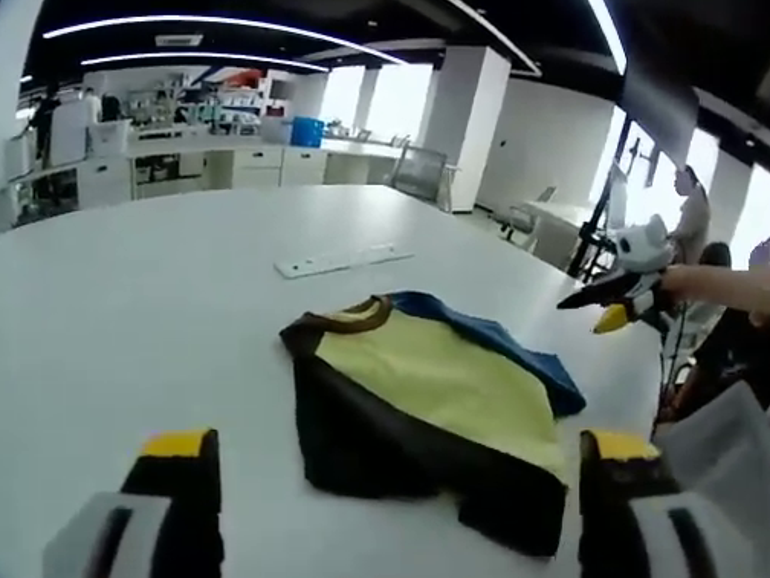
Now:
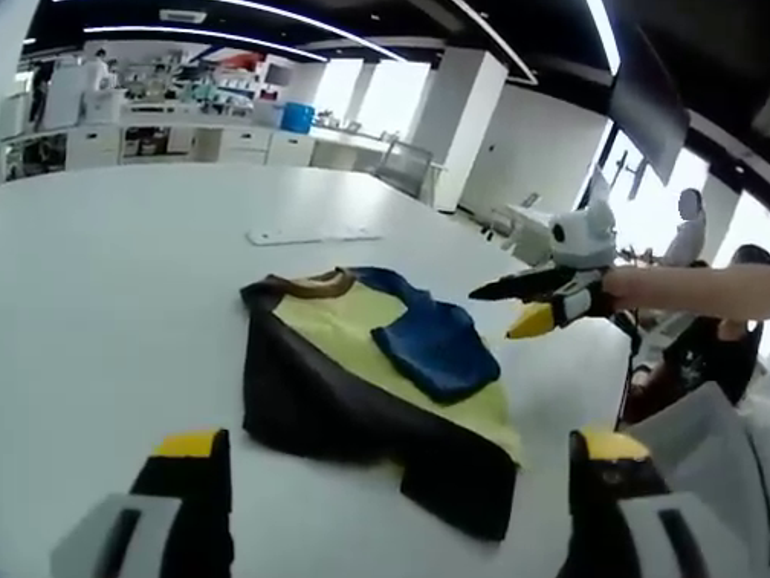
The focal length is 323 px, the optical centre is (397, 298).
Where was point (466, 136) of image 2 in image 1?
[477, 135]
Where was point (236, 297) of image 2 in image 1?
[275, 340]
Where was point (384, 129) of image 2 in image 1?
[394, 134]
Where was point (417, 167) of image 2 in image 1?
[432, 170]
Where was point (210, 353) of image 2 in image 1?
[258, 403]
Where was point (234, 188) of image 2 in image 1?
[255, 217]
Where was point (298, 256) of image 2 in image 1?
[331, 286]
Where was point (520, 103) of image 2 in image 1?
[526, 96]
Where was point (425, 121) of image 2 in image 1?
[434, 123]
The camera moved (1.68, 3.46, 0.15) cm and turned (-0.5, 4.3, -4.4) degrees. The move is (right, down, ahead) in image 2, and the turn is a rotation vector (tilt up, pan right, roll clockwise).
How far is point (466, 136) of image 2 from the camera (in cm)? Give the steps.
Same point in image 1: (477, 135)
Lens distortion: too large to triangulate
Estimated depth ≈ 424.4 cm
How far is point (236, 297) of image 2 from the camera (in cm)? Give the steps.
Same point in image 1: (275, 340)
Lens distortion: too large to triangulate
Estimated depth ≈ 35.2 cm
